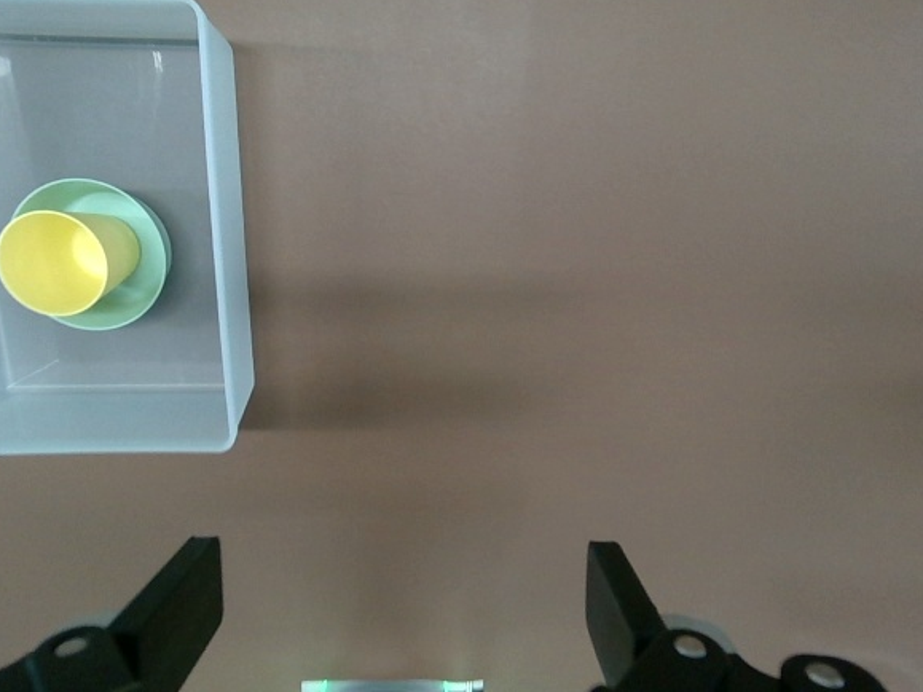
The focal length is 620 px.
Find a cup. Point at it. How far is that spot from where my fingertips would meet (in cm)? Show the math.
Where the fingertips would meet: at (407, 549), depth ≈ 16.4 cm
Cup: at (61, 260), depth ≈ 45.5 cm
Ahead = object depth − fingertip depth = 45.5 − 16.4 = 29.1 cm
Right of the fingertips ≈ -27.6 cm
Down from the fingertips ≈ -10.3 cm
Total distance = √(ahead² + right² + down²) = √(29.1² + (-27.6)² + (-10.3)²) = 41.4 cm
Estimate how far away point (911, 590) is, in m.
0.679
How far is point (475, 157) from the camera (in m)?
0.527
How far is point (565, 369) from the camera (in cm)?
58.5
